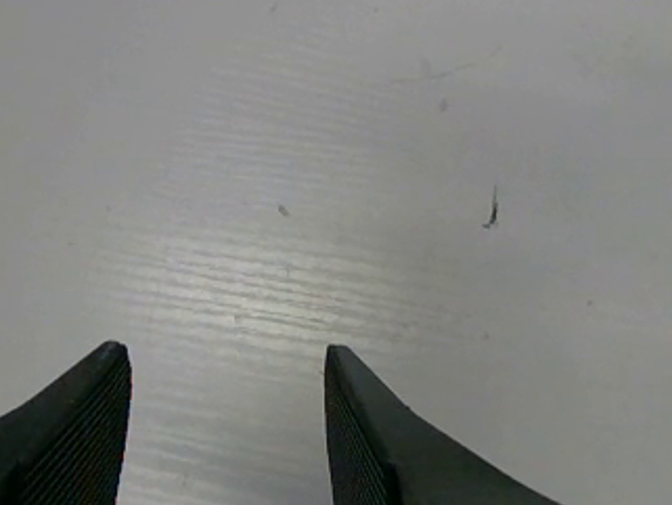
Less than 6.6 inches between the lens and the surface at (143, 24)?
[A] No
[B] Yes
A
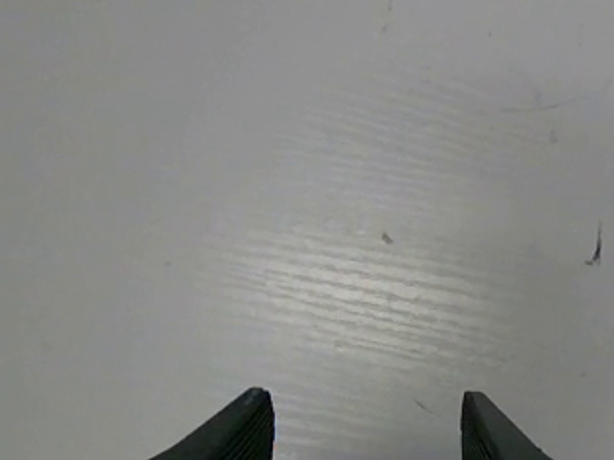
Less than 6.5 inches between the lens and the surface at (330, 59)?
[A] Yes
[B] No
B
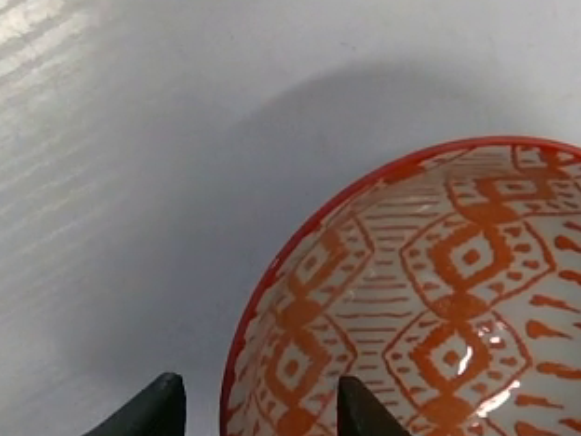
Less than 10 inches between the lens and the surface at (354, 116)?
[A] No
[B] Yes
B
